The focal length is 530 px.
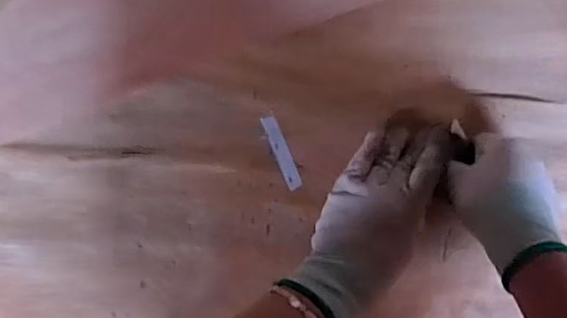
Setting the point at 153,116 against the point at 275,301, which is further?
the point at 153,116

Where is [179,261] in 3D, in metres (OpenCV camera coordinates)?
(-0.094, 0.092, 0.479)

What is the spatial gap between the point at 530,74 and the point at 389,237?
213 mm

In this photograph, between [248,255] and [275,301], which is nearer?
[275,301]

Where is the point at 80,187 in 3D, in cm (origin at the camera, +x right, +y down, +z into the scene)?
(-18.8, 2.6, 49.1)

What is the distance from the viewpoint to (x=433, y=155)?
0.440 meters

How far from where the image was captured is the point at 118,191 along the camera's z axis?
0.486 metres

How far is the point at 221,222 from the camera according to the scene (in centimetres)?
48.3

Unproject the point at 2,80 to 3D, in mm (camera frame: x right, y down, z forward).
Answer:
(-276, -77, 518)

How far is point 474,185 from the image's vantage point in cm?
40.9

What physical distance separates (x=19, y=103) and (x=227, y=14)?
220 mm

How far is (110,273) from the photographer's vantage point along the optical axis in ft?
1.559

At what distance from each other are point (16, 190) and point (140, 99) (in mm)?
145

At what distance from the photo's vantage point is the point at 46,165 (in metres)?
0.499

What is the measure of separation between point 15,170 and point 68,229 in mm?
83

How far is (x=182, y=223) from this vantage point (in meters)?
0.483

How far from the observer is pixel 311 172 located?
489 mm

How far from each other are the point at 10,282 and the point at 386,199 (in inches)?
13.57

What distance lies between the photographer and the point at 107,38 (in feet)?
1.671

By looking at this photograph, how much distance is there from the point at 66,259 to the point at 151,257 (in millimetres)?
77
